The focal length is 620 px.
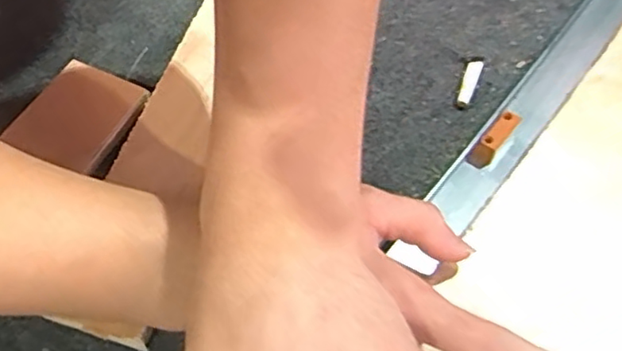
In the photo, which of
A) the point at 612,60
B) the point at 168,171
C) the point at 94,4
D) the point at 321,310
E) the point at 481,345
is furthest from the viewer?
the point at 94,4

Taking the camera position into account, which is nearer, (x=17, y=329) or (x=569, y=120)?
(x=17, y=329)

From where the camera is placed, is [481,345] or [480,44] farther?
[480,44]

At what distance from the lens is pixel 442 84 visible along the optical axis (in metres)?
0.422

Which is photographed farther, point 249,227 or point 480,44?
point 480,44

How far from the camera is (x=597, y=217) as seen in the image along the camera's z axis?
379 mm

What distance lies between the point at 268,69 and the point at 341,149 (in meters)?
0.041

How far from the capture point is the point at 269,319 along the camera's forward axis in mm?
218

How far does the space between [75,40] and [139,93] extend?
3.39 inches

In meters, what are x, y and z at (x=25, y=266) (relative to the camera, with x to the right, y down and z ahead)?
(-0.112, 0.035, 0.239)

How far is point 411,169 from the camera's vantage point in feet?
1.280

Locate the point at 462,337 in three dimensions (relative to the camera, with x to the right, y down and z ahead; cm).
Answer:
(6.3, 6.8, 26.8)

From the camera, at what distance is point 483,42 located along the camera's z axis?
0.442 m

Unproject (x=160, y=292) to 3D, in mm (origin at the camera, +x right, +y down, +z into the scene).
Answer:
(-67, 52, 275)

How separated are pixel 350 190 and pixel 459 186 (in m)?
0.161

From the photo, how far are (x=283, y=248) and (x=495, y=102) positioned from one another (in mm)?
243

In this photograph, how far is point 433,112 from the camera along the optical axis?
41.0cm

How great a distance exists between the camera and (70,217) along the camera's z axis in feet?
0.827

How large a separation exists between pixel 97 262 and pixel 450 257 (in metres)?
0.171

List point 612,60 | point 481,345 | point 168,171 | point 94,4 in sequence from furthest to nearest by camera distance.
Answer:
point 94,4 > point 612,60 > point 168,171 > point 481,345

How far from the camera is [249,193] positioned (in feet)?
0.742

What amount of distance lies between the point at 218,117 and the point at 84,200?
7.5 cm

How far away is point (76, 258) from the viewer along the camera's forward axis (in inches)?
9.79
